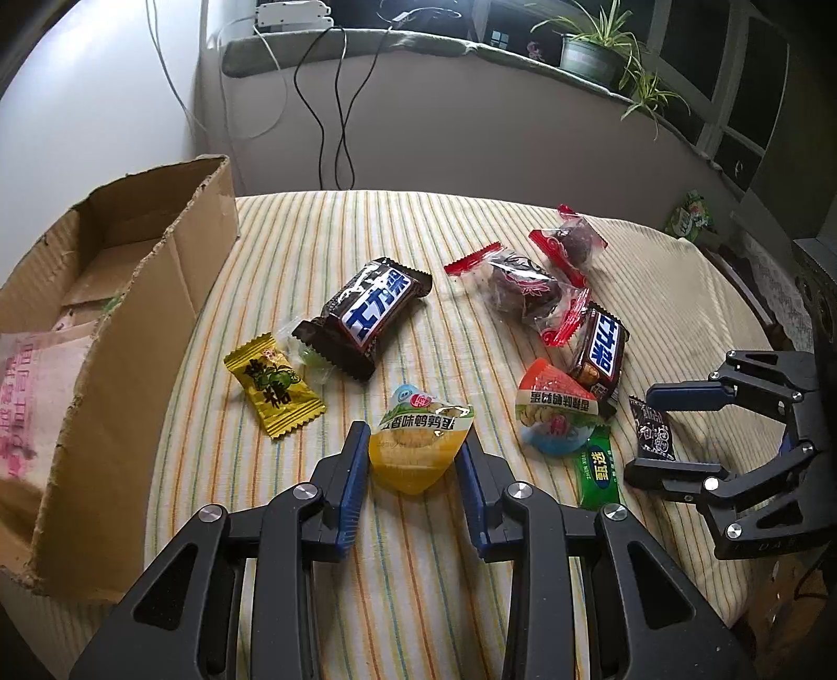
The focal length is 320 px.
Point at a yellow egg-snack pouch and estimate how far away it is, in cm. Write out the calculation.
Position in the image: (419, 435)
Endpoints: (391, 486), (438, 399)
Size in the image = sqrt((438 - 391)^2 + (486 - 399)^2) = 99 px
True size ≈ 3.8 cm
Depth = focal length * true size / size in the image = 320 * 3.8 / 99 = 12.3 cm
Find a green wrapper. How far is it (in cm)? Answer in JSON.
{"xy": [594, 463], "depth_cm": 12.3}
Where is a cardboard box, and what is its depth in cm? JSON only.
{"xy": [137, 293], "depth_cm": 8.8}
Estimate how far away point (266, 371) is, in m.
0.133
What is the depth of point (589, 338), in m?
0.160
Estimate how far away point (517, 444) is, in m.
0.135
